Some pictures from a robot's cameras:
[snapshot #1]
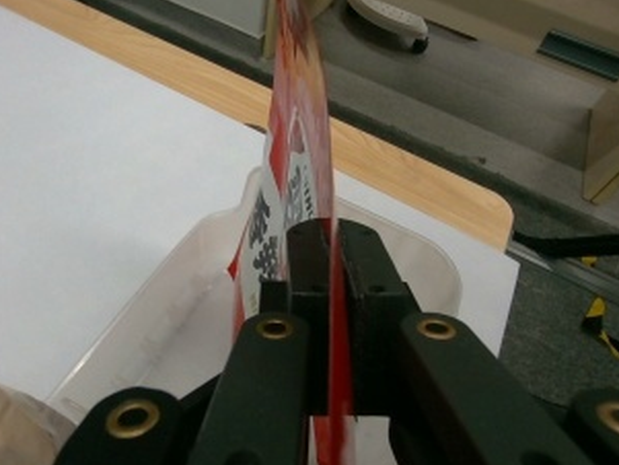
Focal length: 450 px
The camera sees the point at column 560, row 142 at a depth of 1545 mm.
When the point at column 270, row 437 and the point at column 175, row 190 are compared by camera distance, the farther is the point at column 175, row 190.
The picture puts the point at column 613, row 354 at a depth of 1101 mm.
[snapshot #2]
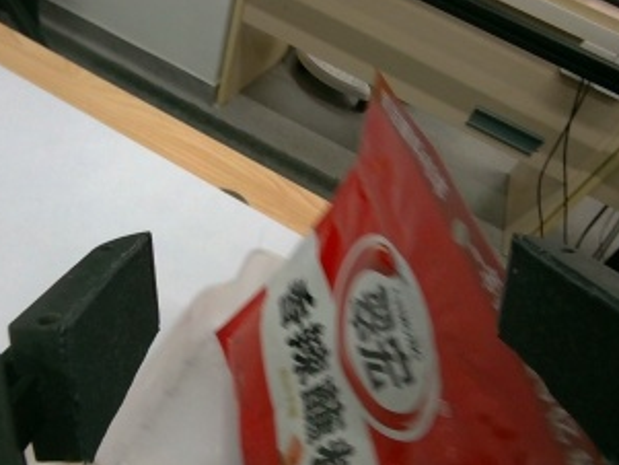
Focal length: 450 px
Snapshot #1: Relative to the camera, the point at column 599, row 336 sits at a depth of 1121 mm.
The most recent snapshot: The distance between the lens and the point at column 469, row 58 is 1228 mm.
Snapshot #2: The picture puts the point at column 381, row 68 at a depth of 1336 mm.
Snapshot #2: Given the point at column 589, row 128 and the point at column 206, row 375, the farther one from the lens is the point at column 589, row 128.
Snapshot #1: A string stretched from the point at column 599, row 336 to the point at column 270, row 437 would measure 1306 mm.
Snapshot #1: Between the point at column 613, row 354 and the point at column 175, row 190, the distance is 1174 mm.
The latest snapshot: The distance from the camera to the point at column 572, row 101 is 1201 mm.
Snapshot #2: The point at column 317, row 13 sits 1307 mm from the camera.
